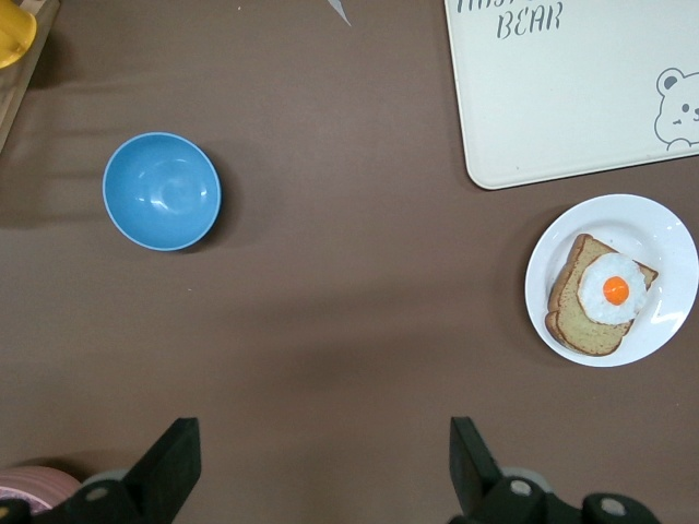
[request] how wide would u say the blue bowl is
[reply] Roughly 0.134 m.
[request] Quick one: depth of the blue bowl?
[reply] Roughly 0.527 m.
